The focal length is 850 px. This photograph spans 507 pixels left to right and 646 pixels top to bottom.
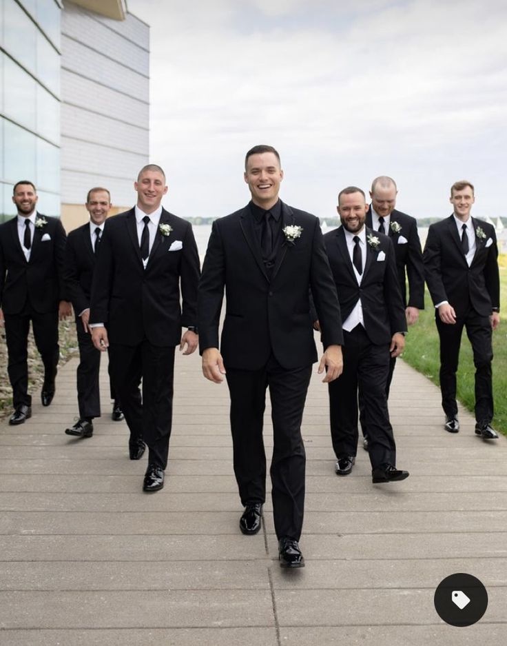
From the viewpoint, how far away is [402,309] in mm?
6391

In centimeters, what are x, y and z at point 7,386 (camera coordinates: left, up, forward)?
(299, -77, 1031)

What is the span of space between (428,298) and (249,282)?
22402 millimetres

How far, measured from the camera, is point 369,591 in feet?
13.6

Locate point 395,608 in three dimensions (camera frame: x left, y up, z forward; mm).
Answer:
(-665, -1333, 3955)

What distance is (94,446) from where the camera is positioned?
7273mm

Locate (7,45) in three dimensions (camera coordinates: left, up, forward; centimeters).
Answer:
(522, 588, 1797)

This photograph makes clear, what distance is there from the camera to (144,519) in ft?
17.4

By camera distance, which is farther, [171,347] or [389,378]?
[389,378]

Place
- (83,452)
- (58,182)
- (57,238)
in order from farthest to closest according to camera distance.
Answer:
(58,182) > (57,238) > (83,452)

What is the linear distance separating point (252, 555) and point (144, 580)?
678mm

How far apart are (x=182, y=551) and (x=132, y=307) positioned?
2041 millimetres

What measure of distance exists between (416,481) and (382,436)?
0.49 meters

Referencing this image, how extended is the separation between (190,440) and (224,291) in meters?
2.40

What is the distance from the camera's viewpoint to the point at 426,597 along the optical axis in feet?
13.4

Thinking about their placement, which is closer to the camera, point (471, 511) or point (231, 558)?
point (231, 558)

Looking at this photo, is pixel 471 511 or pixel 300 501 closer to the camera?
pixel 300 501

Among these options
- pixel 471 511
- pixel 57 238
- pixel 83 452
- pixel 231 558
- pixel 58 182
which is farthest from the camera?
pixel 58 182

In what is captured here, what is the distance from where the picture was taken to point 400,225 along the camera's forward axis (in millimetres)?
7129

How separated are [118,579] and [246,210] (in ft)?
6.96

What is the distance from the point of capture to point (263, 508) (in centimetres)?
560

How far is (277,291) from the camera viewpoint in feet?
15.4

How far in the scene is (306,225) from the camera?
15.5ft
